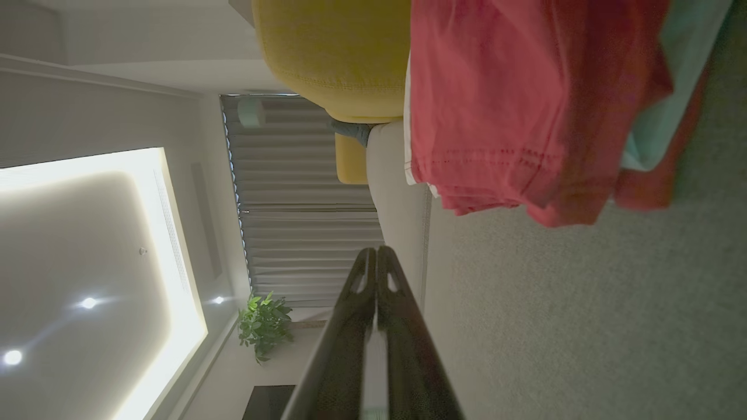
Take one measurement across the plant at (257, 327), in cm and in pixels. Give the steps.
True size ≈ 57.3 cm
Opposite edges: (239, 328), (288, 326)
Apparent size = √((288 − 239)² + (328 − 326)²) = 49 px
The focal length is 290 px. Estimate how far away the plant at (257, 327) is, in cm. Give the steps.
Depth = focal length × true size ÷ apparent size = 290 × 57.3 ÷ 49 = 339.1 cm
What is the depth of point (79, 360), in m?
1.847
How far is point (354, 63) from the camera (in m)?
0.479
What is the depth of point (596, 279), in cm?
13.4
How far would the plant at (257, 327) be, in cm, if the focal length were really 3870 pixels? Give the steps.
Depth = focal length × true size ÷ apparent size = 3870 × 57.3 ÷ 49 = 4525.5 cm
